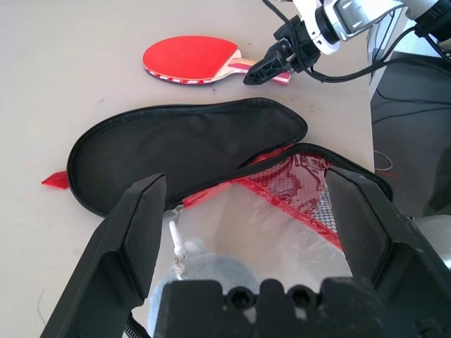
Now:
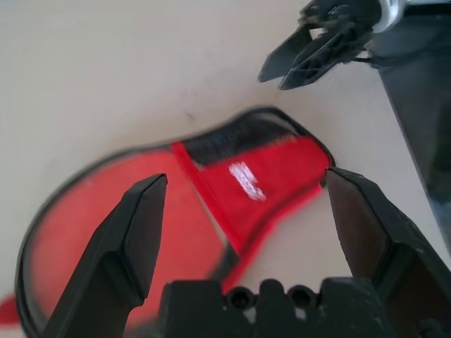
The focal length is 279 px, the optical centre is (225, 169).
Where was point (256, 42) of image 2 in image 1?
hidden
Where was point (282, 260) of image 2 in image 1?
[265, 201]
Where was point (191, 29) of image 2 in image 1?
[232, 30]
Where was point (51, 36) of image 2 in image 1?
[116, 15]
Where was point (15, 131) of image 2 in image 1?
[77, 77]
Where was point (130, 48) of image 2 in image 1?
[179, 35]
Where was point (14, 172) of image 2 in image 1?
[72, 105]
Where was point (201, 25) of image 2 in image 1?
[242, 29]
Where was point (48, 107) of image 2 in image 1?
[105, 65]
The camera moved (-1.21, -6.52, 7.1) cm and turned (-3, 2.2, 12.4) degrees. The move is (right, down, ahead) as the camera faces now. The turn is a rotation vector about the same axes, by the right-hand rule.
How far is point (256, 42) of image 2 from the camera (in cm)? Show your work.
Match in image 1: hidden, so can't triangulate
Estimated depth ≈ 46.4 cm
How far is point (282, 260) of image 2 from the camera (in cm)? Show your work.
Match in image 1: (265, 201)
Lens distortion: small
Without the rotation = (265, 201) rotated by (3, -2.2, -12.4) degrees = (258, 178)
Shift in y = 178 - 260 = -82 px
Pixels from centre = 178 - 169 = 9 px
Depth = (focal length × move down - pixels from centre × move ahead) / shift = (279 × (-6.52) - 9 × 7.1) / (-82) = (-1819.08 - 63.9) / (-82) = -1882.98 / (-82) = 23.0 cm
